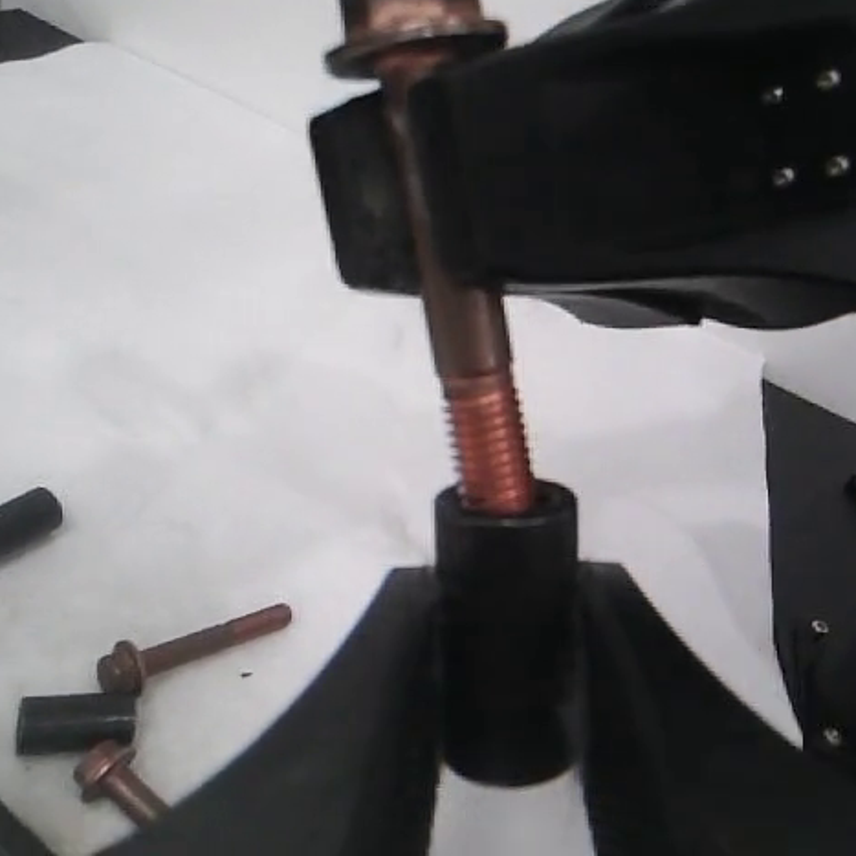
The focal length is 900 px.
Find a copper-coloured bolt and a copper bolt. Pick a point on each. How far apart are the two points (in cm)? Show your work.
Copper-coloured bolt: pixel (105, 774), depth ≈ 28.1 cm
Copper bolt: pixel (121, 671), depth ≈ 30.2 cm
Difference in the image plane ≈ 2.5 cm
Depth difference = 30.2 - 28.1 = 2.1 cm
Total distance = √(difference in the image plane² + depth difference²) = √(2.5² + 2.1²) = 3.3 cm
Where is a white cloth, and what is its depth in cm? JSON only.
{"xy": [138, 338], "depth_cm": 45.0}
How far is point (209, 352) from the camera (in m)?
0.461
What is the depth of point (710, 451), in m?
0.538
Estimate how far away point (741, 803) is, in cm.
6.6
